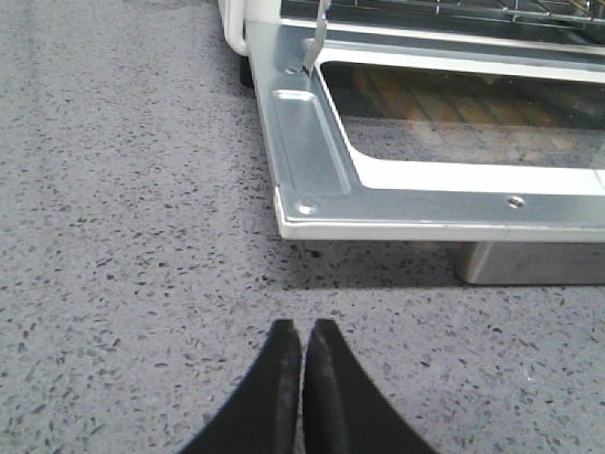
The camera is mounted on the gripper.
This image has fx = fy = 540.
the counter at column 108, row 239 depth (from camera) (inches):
7.9
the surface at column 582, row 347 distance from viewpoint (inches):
7.3
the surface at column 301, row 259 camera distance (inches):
8.1
